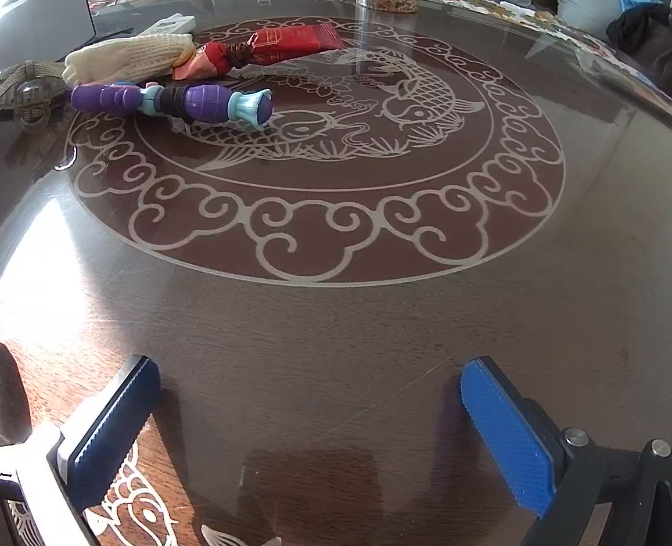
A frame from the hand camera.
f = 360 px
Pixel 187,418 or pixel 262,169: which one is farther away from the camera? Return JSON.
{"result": "pixel 262,169"}

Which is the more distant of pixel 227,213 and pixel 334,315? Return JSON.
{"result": "pixel 227,213"}

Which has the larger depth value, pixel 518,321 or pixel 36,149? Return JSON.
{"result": "pixel 36,149"}

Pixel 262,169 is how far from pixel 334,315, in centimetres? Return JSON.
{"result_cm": 8.4}

